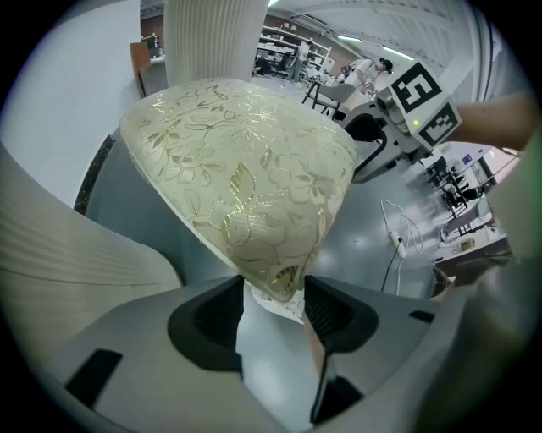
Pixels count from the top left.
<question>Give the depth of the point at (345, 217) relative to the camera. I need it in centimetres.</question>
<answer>66.6 cm</answer>
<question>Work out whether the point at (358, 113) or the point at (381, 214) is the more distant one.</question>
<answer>the point at (381, 214)</answer>
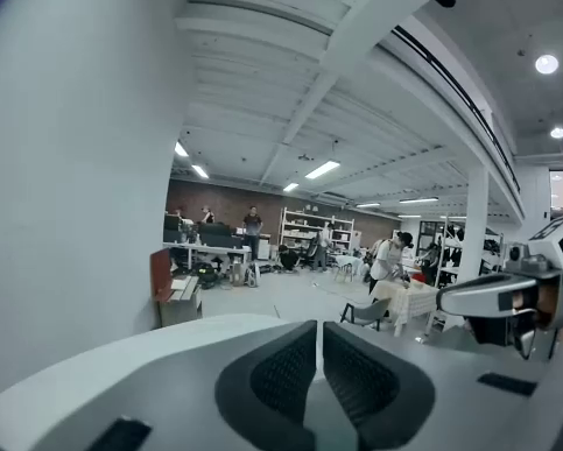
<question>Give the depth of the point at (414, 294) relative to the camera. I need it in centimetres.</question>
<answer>153.3 cm</answer>
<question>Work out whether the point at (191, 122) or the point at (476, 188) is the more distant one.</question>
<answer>the point at (191, 122)</answer>
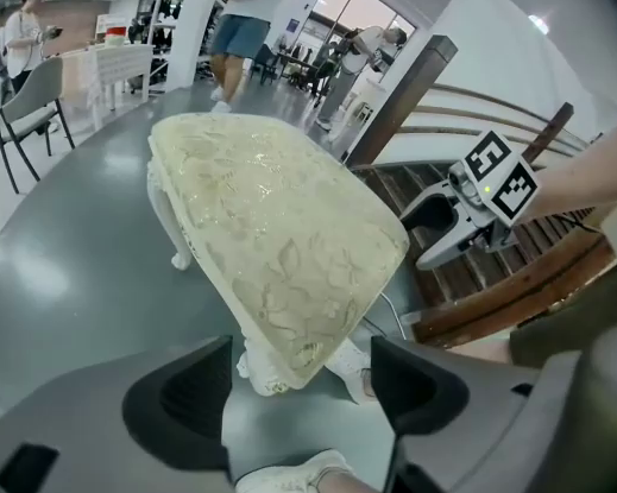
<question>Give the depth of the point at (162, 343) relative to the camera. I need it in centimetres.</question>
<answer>32.9 cm</answer>
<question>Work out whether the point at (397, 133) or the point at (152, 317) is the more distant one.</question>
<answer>the point at (397, 133)</answer>
